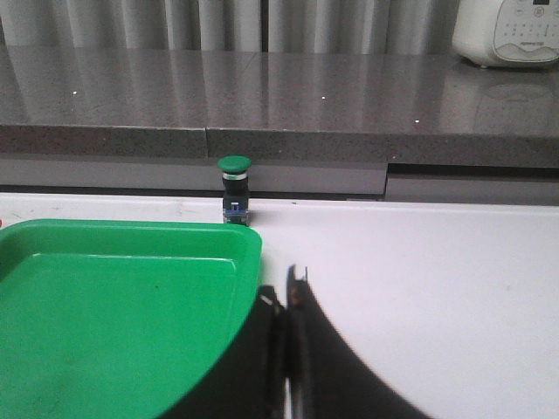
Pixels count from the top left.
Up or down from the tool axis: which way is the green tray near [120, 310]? It's down in the gripper's frame.
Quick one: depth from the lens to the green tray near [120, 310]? That's 36.9 centimeters.
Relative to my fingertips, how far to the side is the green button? Maybe 5.3 centimeters left.
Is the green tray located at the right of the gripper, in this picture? no
